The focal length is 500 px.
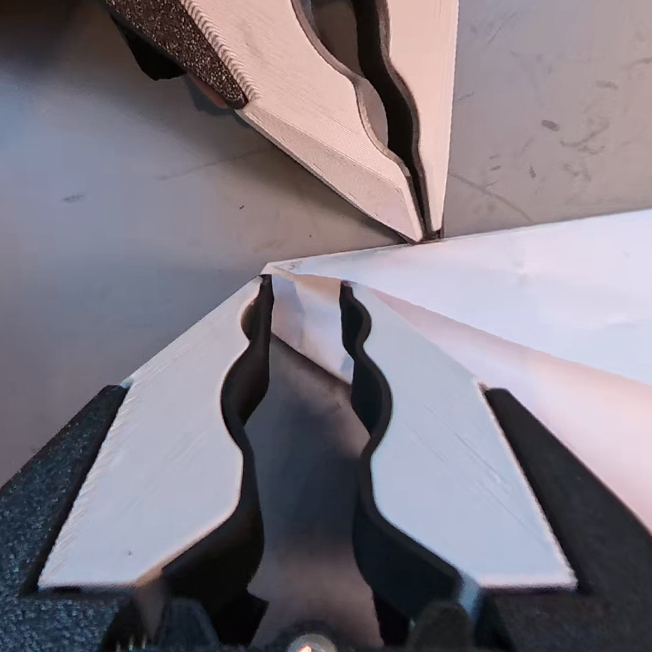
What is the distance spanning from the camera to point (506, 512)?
72 mm

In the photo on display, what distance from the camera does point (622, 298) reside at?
148mm

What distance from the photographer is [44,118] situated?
17.8 cm

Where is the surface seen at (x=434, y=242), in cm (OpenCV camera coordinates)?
(3.3, -2.5, 15.5)

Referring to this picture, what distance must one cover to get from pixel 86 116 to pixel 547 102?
0.153 meters

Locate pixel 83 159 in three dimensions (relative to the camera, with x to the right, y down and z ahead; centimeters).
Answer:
(-8.4, -5.7, 17.3)

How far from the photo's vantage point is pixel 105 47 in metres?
0.181

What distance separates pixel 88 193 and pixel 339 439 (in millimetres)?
118

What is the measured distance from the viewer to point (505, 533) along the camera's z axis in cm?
6.9

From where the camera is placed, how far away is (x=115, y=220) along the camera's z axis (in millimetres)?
168

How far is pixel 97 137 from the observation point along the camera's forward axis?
6.86 inches

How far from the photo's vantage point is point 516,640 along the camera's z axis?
5.7cm

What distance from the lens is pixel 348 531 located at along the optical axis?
0.468 ft

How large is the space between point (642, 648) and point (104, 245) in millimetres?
167

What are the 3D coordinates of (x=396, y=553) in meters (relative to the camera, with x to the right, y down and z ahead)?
(0.010, 0.031, 0.069)
